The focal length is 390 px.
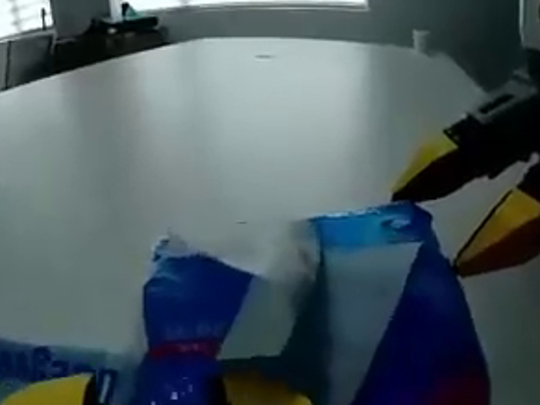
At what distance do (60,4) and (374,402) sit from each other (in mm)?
3374

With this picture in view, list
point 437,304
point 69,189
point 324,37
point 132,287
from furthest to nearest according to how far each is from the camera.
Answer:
point 324,37
point 69,189
point 132,287
point 437,304

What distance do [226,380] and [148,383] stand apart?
0.03m

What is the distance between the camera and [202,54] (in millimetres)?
1189

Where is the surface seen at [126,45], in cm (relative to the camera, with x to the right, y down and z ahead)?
(-85.7, -99.5, 219.2)

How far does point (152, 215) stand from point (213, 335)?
0.18 meters

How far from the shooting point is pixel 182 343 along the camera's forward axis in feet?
0.41

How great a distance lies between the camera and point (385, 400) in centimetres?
11.2

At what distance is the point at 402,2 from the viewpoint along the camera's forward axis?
5.654 feet

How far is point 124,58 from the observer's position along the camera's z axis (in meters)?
1.25

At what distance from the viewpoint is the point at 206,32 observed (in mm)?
2246

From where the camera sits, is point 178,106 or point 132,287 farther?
point 178,106

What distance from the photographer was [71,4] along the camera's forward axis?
2.50 meters

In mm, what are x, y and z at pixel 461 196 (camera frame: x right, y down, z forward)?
(171, -4, 316)

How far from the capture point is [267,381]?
0.332 feet

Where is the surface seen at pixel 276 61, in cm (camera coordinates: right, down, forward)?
(2.9, -36.3, 98.3)

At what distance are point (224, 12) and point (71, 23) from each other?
138.8 cm

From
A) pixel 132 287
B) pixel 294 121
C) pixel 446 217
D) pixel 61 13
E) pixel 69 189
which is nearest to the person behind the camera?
pixel 132 287

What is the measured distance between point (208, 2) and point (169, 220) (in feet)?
7.65

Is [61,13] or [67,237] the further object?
[61,13]

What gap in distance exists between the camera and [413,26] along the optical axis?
175.6 cm

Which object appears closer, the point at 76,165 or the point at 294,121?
the point at 76,165

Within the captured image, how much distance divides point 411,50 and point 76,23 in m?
2.51
